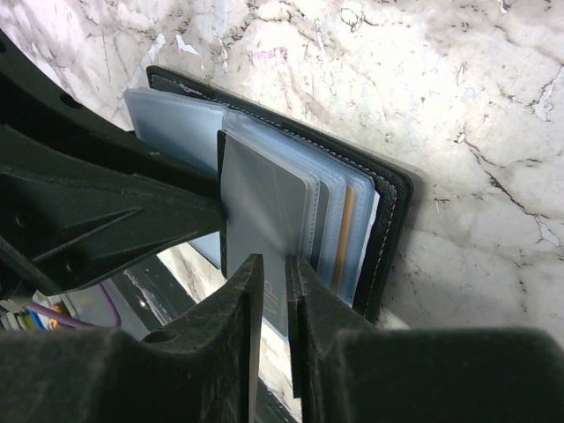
- Please say if the card holder at pixel (394, 187) is on the left or right of the tool.
- Right.
